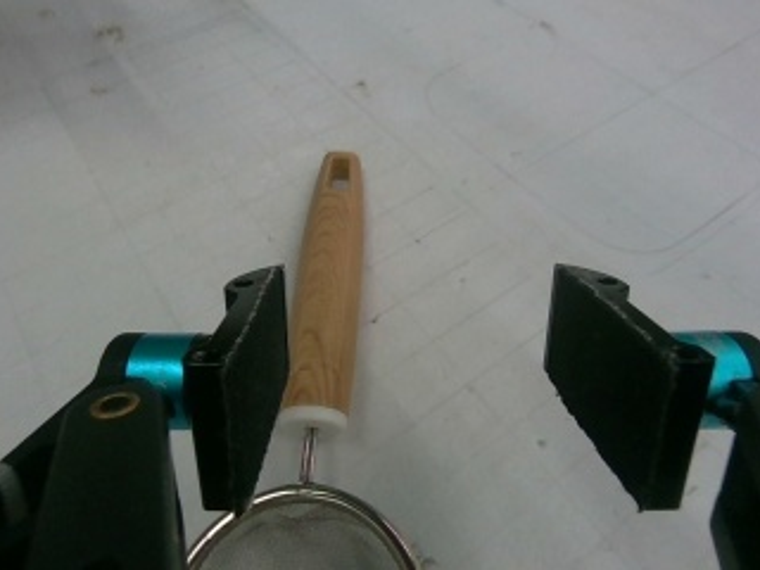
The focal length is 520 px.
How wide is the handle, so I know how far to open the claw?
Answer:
Approx. 0.8 inches
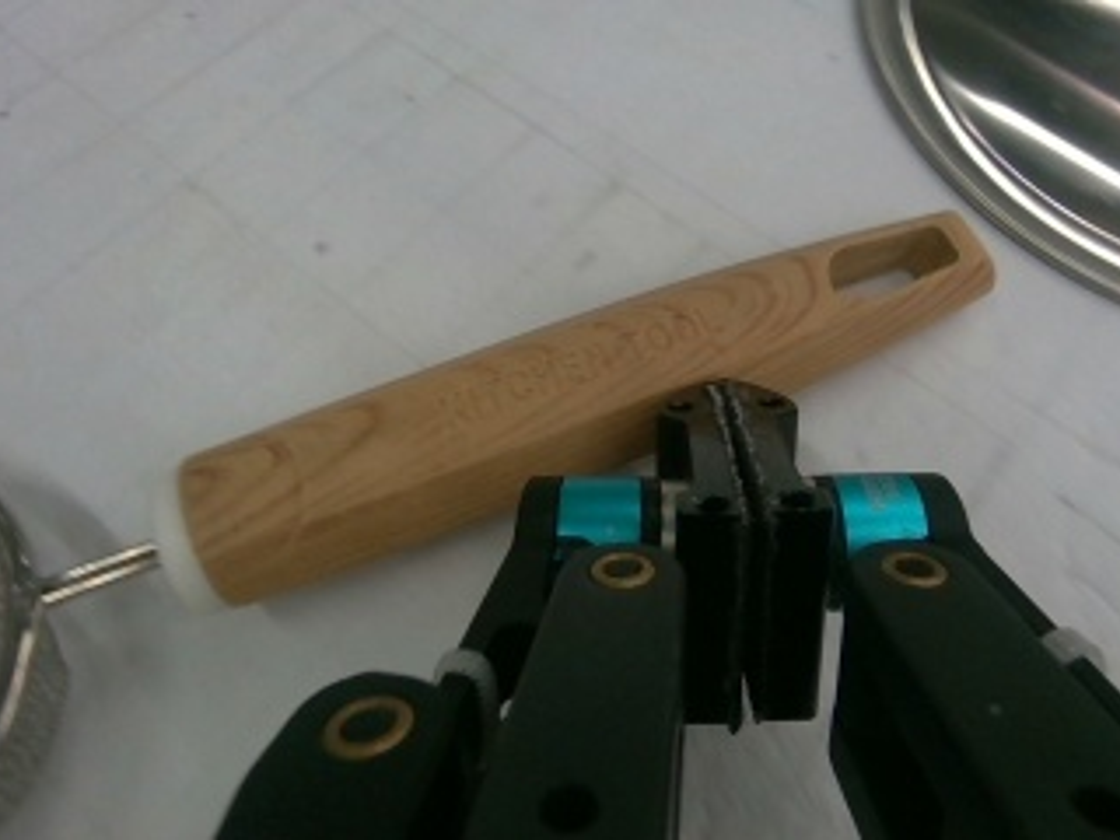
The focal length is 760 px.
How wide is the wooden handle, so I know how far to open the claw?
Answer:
Approx. 0.7 inches
